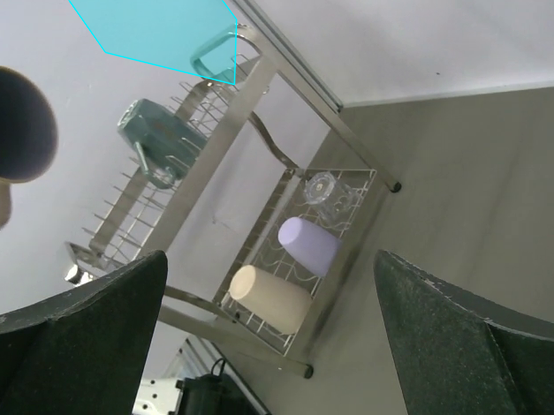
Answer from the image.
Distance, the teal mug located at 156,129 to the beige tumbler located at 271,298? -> 12.0in.
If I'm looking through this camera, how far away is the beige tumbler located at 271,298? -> 21.6in.
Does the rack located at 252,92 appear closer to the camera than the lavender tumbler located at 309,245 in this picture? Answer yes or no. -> Yes.
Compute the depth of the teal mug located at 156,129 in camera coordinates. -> 18.8in.
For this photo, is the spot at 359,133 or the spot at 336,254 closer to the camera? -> The spot at 336,254.
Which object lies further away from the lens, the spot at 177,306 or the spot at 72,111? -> The spot at 177,306.
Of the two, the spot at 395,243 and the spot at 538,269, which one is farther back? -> The spot at 395,243.
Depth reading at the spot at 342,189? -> 24.1in.
